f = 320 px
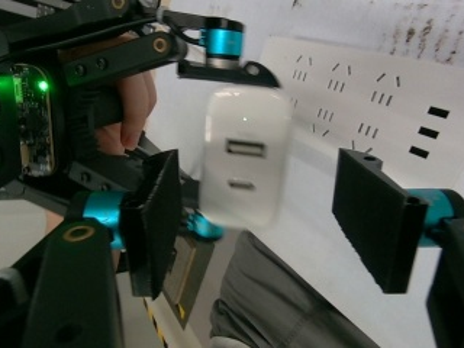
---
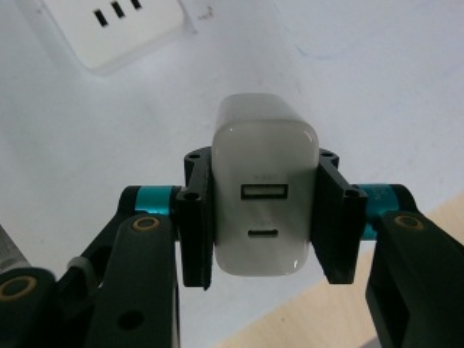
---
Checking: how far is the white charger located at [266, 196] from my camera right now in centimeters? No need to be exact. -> approx. 10 centimetres
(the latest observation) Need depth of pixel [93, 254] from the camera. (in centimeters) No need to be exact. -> approx. 7 centimetres
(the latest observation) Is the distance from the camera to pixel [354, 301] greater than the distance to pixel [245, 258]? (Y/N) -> Y
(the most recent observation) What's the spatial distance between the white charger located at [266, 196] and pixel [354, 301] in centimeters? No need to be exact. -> approx. 31 centimetres
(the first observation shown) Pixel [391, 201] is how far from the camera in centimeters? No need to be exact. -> approx. 8 centimetres
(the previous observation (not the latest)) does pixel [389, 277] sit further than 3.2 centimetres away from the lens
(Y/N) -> Y
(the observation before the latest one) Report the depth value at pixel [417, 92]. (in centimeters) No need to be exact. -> approx. 22 centimetres
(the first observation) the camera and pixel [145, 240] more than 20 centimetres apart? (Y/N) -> N
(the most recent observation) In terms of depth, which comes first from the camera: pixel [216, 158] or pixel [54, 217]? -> pixel [216, 158]
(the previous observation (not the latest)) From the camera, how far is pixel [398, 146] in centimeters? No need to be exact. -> approx. 23 centimetres
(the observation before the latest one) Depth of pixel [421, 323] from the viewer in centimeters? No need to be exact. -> approx. 24 centimetres
